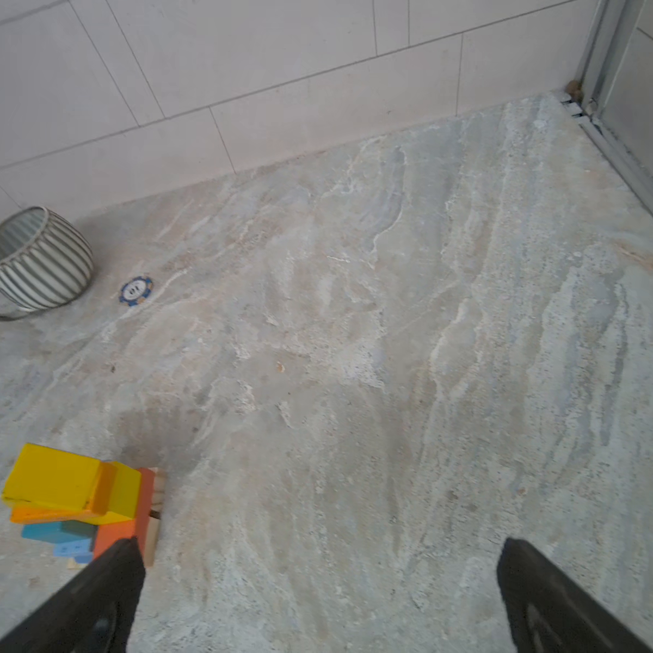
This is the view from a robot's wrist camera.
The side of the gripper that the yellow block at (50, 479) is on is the left.
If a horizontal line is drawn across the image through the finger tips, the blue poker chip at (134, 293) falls above it.
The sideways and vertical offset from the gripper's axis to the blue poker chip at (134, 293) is 20 centimetres to the left and 5 centimetres down.
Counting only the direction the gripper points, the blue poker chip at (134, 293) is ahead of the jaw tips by 34 centimetres.
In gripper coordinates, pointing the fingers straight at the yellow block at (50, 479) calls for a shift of 15 centimetres to the left and 7 centimetres down.
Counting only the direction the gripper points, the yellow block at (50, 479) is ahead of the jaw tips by 10 centimetres.
